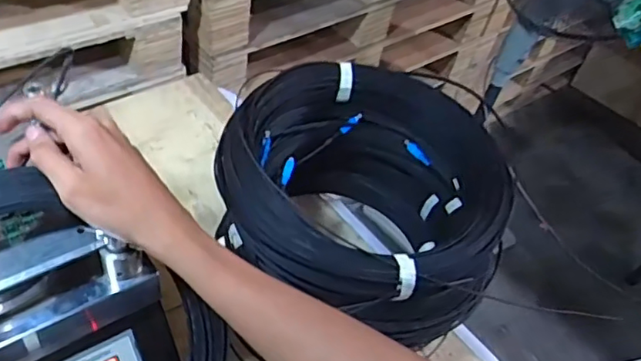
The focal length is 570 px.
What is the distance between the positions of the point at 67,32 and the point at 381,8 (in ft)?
2.613

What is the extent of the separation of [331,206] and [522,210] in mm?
1199

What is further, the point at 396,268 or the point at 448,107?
the point at 448,107

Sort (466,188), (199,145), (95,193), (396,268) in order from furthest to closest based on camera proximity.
1. (199,145)
2. (466,188)
3. (396,268)
4. (95,193)

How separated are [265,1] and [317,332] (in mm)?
938

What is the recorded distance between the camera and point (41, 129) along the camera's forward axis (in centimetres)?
41.0

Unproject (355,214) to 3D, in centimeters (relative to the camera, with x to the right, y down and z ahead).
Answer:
(5.0, 5.4, 88.3)

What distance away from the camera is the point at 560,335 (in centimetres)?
174.0

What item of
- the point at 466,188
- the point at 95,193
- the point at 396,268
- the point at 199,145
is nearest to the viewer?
the point at 95,193

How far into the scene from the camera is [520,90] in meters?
2.329

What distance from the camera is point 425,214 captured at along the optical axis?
82.1 cm

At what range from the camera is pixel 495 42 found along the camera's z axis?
186.3 centimetres

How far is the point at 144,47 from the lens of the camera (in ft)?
3.510

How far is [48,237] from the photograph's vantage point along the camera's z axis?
0.431 meters

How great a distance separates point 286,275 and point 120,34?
63.9cm

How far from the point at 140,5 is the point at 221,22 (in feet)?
0.630

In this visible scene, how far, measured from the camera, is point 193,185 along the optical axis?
33.81 inches

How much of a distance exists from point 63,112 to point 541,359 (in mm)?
1657

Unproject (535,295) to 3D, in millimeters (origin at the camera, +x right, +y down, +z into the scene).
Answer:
(700, 387, 1982)

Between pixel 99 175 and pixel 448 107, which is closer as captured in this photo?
pixel 99 175

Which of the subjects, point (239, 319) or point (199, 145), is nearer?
point (239, 319)

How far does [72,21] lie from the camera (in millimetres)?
968

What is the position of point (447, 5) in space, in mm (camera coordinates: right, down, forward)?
(357, -501, 1779)
